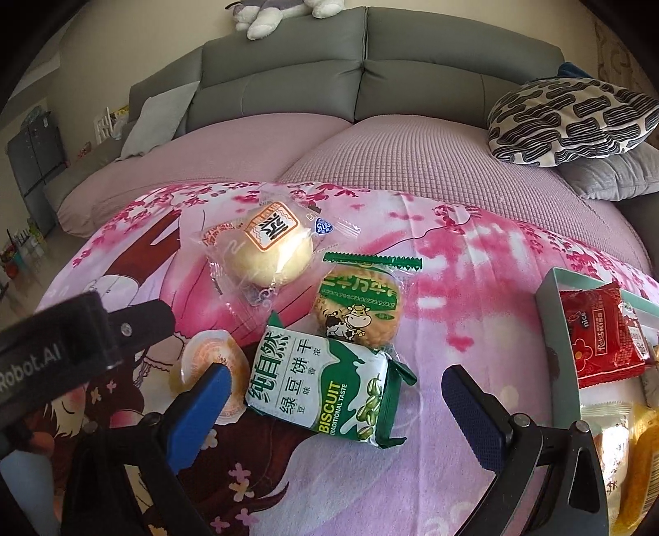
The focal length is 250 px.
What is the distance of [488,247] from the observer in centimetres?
18.6

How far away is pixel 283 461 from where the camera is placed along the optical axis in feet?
0.33

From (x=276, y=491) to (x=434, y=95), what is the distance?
2.905 ft

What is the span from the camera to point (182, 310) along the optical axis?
0.15 m

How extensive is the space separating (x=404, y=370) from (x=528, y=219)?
0.28m

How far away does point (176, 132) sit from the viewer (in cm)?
80.2

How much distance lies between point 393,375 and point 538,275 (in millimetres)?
163

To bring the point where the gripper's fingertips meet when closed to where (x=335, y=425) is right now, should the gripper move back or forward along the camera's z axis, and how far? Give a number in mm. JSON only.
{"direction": "back", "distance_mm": 38}

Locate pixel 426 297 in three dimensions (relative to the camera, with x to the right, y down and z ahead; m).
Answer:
(0.061, 0.004, 0.158)

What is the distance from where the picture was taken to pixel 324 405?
0.314ft

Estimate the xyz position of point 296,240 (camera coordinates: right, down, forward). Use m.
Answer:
(-0.023, -0.031, 0.150)

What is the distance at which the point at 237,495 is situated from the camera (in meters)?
0.09

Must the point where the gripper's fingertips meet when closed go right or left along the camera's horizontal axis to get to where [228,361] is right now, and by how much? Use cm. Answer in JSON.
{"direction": "left", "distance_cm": 5.5}

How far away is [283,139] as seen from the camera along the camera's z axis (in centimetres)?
48.8

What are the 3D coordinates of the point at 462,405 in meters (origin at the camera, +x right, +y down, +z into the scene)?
(0.050, 0.044, 0.083)

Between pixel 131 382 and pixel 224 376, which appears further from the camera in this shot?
pixel 131 382

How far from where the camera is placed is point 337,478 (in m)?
0.09

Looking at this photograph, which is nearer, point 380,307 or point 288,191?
point 380,307

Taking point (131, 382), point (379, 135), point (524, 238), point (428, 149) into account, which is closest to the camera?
point (131, 382)

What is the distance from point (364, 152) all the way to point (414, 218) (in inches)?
7.55

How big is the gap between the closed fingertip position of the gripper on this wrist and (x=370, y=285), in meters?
0.05

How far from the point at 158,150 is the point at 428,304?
3.081 feet

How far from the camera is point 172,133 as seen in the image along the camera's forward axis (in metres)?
0.78

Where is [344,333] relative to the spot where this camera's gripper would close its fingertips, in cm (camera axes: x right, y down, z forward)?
(0.4, -1.5, -0.2)

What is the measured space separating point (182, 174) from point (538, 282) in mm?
580

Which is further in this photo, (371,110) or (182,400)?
(371,110)

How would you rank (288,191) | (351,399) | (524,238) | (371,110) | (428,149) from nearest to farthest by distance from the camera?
(351,399) < (524,238) < (288,191) < (428,149) < (371,110)
